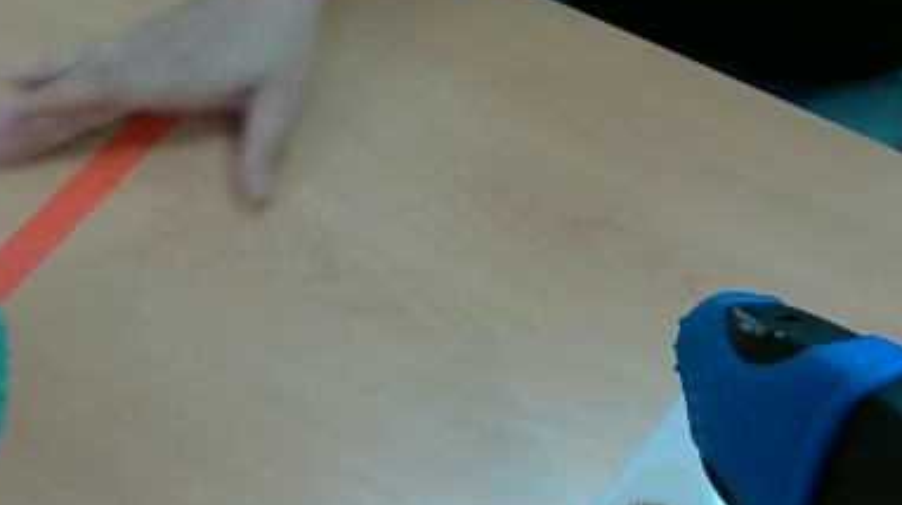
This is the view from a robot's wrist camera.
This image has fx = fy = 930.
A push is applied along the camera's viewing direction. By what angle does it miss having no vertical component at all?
49°

